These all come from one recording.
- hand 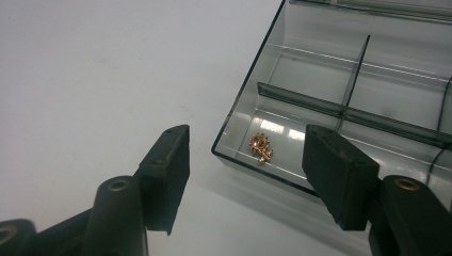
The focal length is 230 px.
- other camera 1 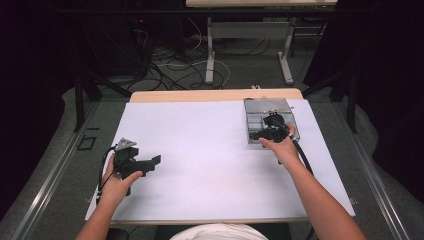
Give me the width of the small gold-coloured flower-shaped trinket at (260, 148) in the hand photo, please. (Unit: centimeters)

around 1.2 cm

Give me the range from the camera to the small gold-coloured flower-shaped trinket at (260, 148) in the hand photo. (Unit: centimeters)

around 16.4 cm

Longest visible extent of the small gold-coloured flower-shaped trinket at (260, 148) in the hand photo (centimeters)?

around 1.9 cm

